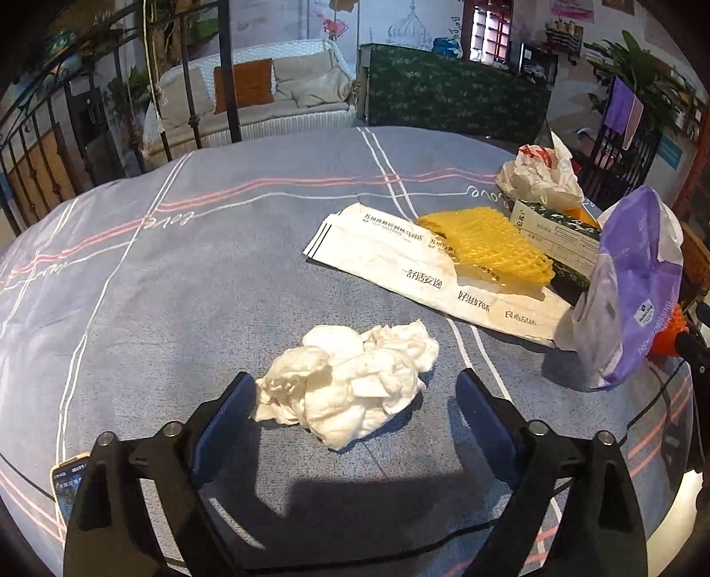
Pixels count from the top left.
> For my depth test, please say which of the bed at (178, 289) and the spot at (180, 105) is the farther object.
Probably the spot at (180, 105).
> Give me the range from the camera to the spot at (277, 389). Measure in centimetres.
10.3 cm.
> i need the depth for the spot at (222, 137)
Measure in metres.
I'd estimate 1.001 m.
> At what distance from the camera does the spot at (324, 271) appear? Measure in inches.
Depth: 7.5 in.
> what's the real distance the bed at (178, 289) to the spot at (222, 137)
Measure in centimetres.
I'd say 122.0 cm.
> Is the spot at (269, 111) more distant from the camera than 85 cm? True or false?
True
